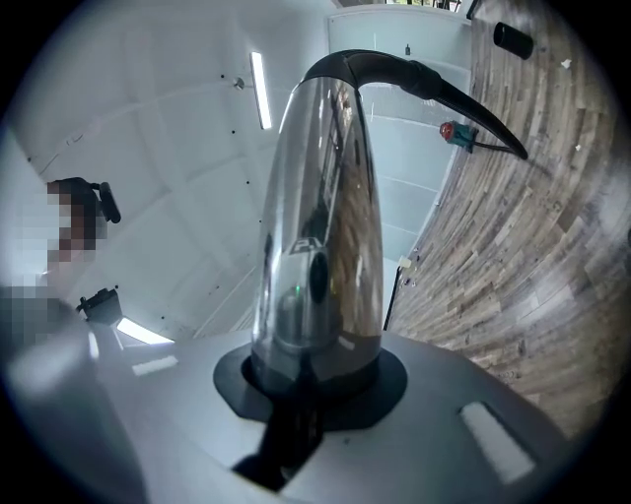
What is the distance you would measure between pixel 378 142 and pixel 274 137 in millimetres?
2302

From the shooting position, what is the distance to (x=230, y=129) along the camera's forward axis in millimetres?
2099

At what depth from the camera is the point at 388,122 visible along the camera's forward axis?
77.96 inches

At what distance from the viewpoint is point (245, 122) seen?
7.412 feet

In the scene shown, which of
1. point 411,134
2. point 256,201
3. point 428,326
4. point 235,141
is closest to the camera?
point 428,326

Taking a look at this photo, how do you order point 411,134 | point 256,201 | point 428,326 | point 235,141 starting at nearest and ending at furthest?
point 428,326 → point 411,134 → point 235,141 → point 256,201

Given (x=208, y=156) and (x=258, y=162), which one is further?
(x=258, y=162)

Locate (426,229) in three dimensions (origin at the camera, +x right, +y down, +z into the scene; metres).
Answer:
(2.292, -0.356, 2.717)

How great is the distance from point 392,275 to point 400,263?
63.0cm

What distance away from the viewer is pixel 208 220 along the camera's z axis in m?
2.49

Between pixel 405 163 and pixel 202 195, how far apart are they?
3727 mm

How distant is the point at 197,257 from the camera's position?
2484 millimetres

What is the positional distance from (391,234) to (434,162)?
186.3 centimetres

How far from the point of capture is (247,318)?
2.85m

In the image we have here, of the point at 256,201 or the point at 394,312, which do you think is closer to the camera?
the point at 394,312

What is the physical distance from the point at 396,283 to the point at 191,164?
5.14 meters

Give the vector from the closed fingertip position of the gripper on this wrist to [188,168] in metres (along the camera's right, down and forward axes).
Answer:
(-2.075, -1.324, 1.714)

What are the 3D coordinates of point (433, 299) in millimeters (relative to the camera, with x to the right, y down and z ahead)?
(1443, 658, 1523)

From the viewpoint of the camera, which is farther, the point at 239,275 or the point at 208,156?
the point at 239,275

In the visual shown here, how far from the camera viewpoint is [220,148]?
2.13m

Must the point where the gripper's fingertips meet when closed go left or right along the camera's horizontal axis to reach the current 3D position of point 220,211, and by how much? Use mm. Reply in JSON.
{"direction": "left", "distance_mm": 1915}

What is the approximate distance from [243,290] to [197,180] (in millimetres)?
2504

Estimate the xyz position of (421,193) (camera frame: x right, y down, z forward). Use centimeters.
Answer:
(204.9, -104.9, 249.4)

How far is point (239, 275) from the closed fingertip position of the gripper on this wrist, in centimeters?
406.9

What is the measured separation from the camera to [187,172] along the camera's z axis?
6.011 feet

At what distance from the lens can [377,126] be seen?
2.12 m

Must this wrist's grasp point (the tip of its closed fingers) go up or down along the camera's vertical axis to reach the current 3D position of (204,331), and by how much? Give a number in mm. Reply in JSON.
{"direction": "down", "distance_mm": 1719}
